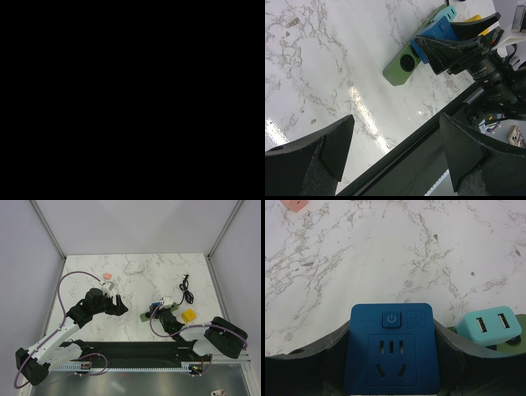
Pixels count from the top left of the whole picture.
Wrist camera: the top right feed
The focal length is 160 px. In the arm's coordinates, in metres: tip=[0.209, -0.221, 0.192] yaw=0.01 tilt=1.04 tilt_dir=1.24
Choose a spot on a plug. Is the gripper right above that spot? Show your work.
Plug: pixel (435, 34)
Going straight down, the gripper lands at: (350, 114)
Gap right in the picture ≈ 0.119 m
Gap up in the picture ≈ 0.139 m
Picture right, in the arm's axes = (cos(yaw), sin(yaw)) = (cos(0.01), sin(0.01)) = (1.000, 0.010)
Picture up, in the arm's axes = (-sin(yaw), cos(yaw)) = (-0.010, 1.000)
Move = gap right × picture right + gap up × picture up = 0.119 × (1.000, 0.010) + 0.139 × (-0.010, 1.000) = (0.118, 0.140) m
Goal = tip + move = (0.209, -0.221) + (0.118, 0.140) = (0.327, -0.081) m
Distance to move = √(0.118² + 0.140²) = 0.183 m
Lined up (within 0.02 m)? 0.183 ≥ 0.02, so no
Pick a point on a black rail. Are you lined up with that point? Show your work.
Black rail: pixel (392, 160)
Going straight down, the gripper lands at: (350, 114)
Gap right in the picture ≈ 0.096 m
Gap up in the picture ≈ -0.105 m
Picture right, in the arm's axes = (cos(yaw), sin(yaw)) = (cos(0.01), sin(0.01)) = (1.000, 0.010)
Picture up, in the arm's axes = (-sin(yaw), cos(yaw)) = (-0.010, 1.000)
Move = gap right × picture right + gap up × picture up = 0.096 × (1.000, 0.010) + (-0.105) × (-0.010, 1.000) = (0.097, -0.104) m
Goal = tip + move = (0.209, -0.221) + (0.097, -0.104) = (0.306, -0.325) m
Distance to move = √(0.097² + (-0.104)²) = 0.142 m
Lined up (within 0.02 m)? 0.142 ≥ 0.02, so no
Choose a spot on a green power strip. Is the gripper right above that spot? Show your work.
Green power strip: pixel (402, 67)
Going straight down, the gripper lands at: (350, 114)
Gap right in the picture ≈ 0.095 m
Gap up in the picture ≈ 0.095 m
Picture right, in the arm's axes = (cos(yaw), sin(yaw)) = (cos(0.01), sin(0.01)) = (1.000, 0.010)
Picture up, in the arm's axes = (-sin(yaw), cos(yaw)) = (-0.010, 1.000)
Move = gap right × picture right + gap up × picture up = 0.095 × (1.000, 0.010) + 0.095 × (-0.010, 1.000) = (0.094, 0.096) m
Goal = tip + move = (0.209, -0.221) + (0.094, 0.096) = (0.303, -0.125) m
Distance to move = √(0.094² + 0.096²) = 0.134 m
Lined up (within 0.02 m)? 0.134 ≥ 0.02, so no
